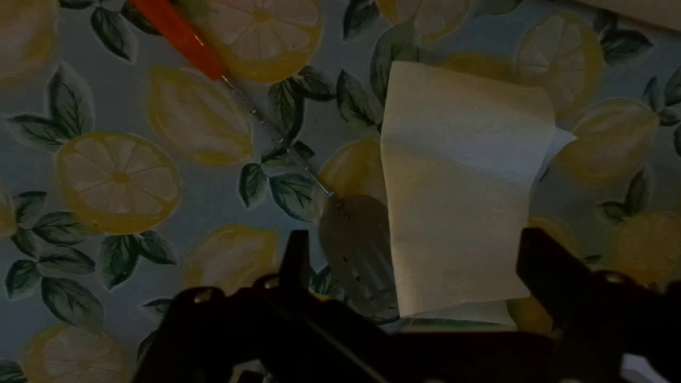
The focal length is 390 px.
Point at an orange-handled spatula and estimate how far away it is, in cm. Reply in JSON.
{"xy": [350, 234], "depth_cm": 31.0}
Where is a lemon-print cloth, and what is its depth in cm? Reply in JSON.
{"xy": [32, 165], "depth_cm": 27.0}
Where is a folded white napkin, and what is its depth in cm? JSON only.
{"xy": [463, 202], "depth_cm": 30.8}
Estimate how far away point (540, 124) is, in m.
0.291
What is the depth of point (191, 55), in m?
0.254
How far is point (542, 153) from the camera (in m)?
0.300
